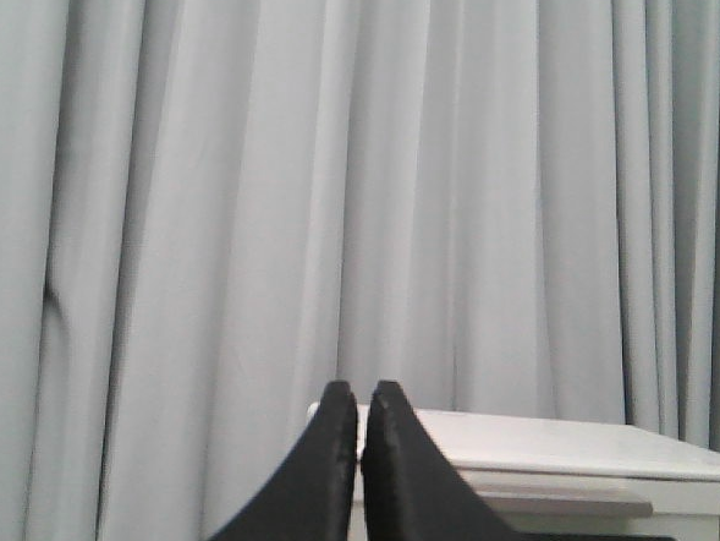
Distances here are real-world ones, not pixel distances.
<question>Can you estimate how far the spot at pixel (225,305) is from the spot at pixel (570,276)? Reply in plain English.</question>
<answer>The spot at pixel (570,276) and the spot at pixel (225,305) sit about 45.8cm from each other.</answer>
<question>How much is the distance from the spot at pixel (360,437) to the spot at pixel (713,442)? Reply in plain English.</question>
<answer>The actual distance between the spot at pixel (360,437) and the spot at pixel (713,442) is close to 71.9cm.</answer>
<question>Camera-to-spot at pixel (360,309) range? Reply in plain English.</question>
<answer>From the lens, the spot at pixel (360,309) is about 75.7cm away.</answer>
<question>Is the spot at pixel (225,305) at less than 150cm from the camera?</question>
<answer>yes</answer>
<question>Say the depth of the spot at pixel (493,50). Reply in plain English.</question>
<answer>The z-distance from the camera to the spot at pixel (493,50) is 79.8cm.</answer>
<question>Which has the lower depth value, the spot at pixel (360,437) or the spot at pixel (710,504)? Reply in plain English.</question>
<answer>Between the spot at pixel (360,437) and the spot at pixel (710,504), the one closer to the camera is the spot at pixel (360,437).</answer>
